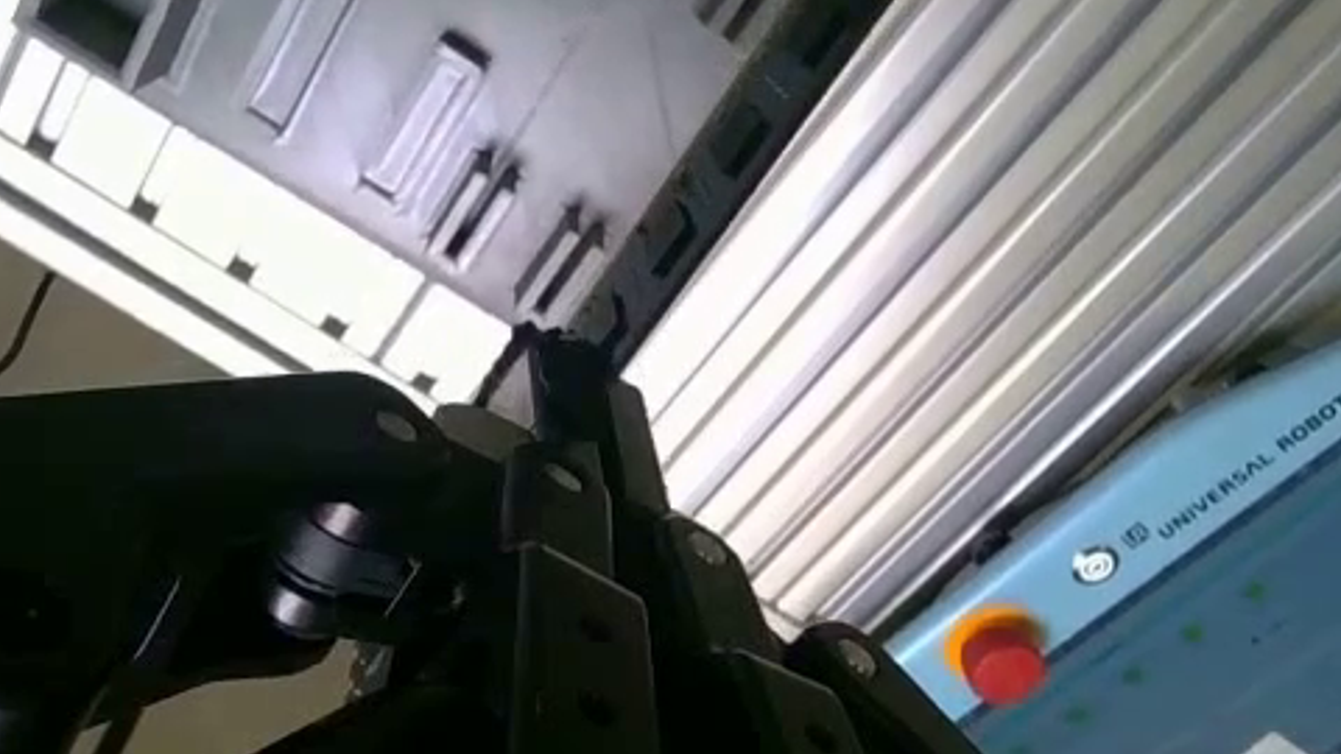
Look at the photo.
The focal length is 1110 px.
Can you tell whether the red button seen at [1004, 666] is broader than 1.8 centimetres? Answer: yes
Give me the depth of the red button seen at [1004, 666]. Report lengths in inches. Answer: 16.2 inches
